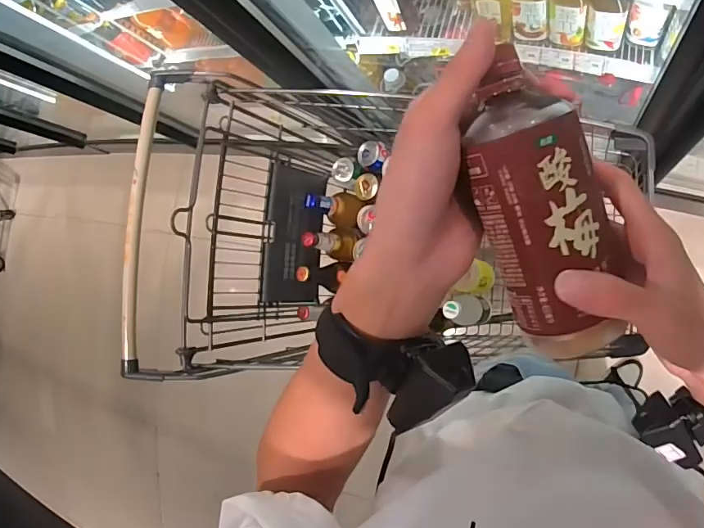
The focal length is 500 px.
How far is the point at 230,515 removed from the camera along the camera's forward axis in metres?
0.325

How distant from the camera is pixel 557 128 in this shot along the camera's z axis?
221 millimetres

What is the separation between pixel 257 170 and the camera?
90.2cm

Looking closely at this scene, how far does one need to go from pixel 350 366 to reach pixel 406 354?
0.036m

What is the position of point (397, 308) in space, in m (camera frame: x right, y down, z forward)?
(0.025, 0.024, 0.272)

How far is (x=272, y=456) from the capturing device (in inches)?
13.46

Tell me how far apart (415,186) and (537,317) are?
0.095m

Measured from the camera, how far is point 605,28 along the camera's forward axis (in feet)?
2.530

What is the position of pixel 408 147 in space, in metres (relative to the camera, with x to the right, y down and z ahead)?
(0.025, -0.056, 0.237)

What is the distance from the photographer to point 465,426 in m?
0.389

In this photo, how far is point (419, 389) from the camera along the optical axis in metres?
0.274

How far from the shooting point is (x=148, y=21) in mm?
1127

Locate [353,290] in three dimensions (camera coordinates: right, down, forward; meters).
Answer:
(0.001, 0.014, 0.276)

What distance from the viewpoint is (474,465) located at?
1.041 feet
